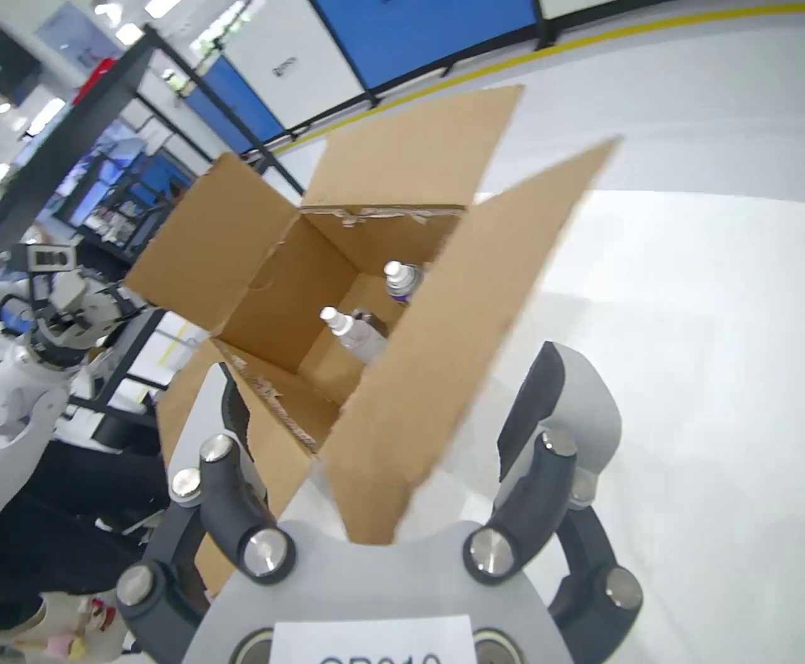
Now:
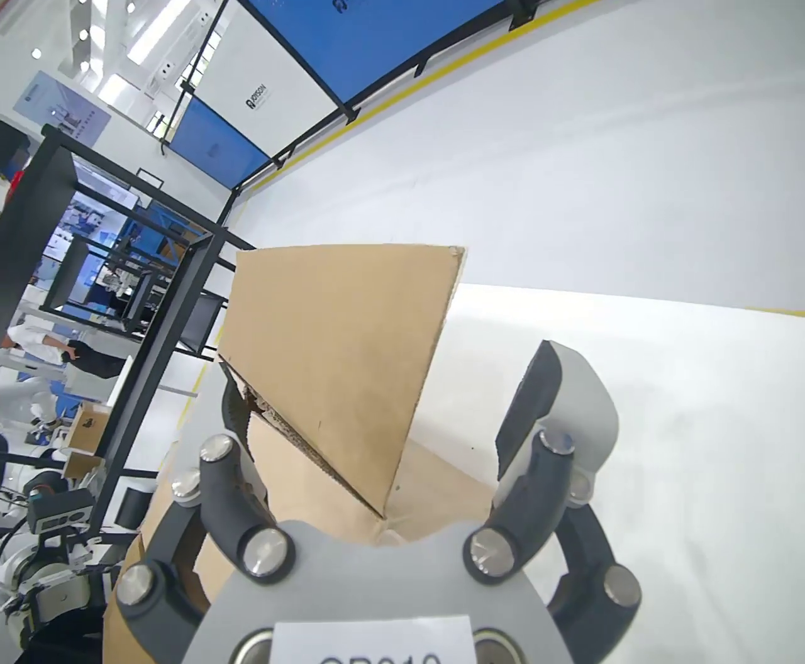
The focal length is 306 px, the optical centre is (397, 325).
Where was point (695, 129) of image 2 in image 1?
[673, 152]
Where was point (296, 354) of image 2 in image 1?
[409, 161]
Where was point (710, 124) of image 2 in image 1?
[686, 150]
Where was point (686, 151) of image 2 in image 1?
[663, 169]
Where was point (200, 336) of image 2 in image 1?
hidden
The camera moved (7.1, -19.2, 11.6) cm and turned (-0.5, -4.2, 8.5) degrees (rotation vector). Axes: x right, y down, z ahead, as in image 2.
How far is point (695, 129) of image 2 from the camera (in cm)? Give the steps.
Same point in image 1: (673, 152)
Lens distortion: too large to triangulate
Estimated depth: about 80.7 cm
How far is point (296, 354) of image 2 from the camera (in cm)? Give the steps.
Same point in image 1: (409, 161)
Lens distortion: small
With the camera's turn undone = (409, 161) rotated by (0.5, 4.2, -8.5) degrees = (407, 155)
Shift in y = 155 - 354 = -199 px
Pixels from centre = 155 - 325 = -170 px
Depth = (focal length * move down - pixels from centre * move ahead) / shift = (306 * (-19.2) - (-170) * 11.6) / (-199) = (-5875.2 - (-1972)) / (-199) = -3903.2 / (-199) = 19.6 cm
